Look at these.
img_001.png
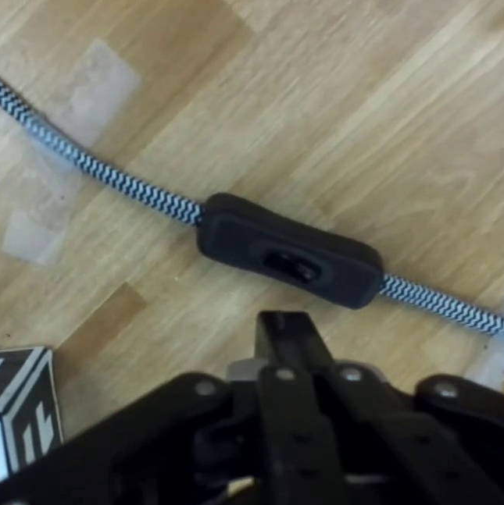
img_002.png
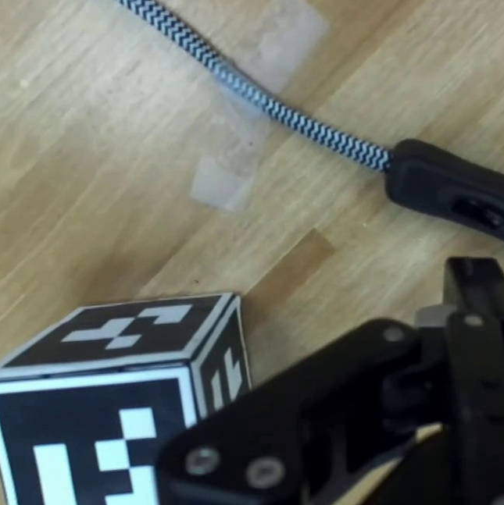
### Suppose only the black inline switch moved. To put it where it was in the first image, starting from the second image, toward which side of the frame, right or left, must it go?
Left

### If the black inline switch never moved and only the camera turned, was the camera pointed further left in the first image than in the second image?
No

